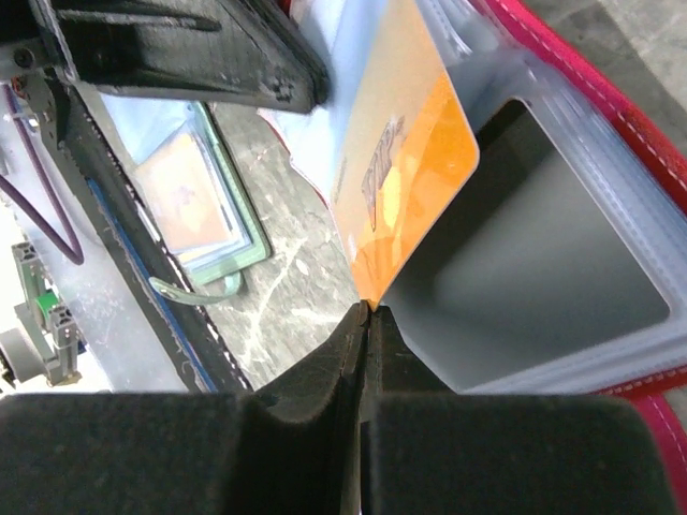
Estimate how far from the lens point 312,59 is.
(A) 15 centimetres
(B) 7 centimetres
A
Give the depth of point 269,81 relative to the camera.
(A) 39 centimetres
(B) 15 centimetres
(C) 63 centimetres
(D) 24 centimetres
B
Estimate the depth separation of point 254,317 relative to the plastic sleeves at 569,279.
(A) 8 centimetres
(B) 17 centimetres
(C) 36 centimetres
B
